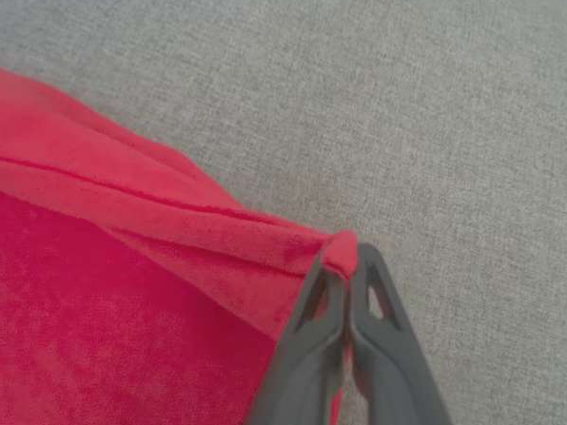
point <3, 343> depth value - 14.6 centimeters
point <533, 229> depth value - 17.5 centimeters
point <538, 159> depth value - 18.9 centimeters
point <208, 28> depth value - 19.3 centimeters
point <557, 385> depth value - 15.4 centimeters
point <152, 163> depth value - 15.3 centimeters
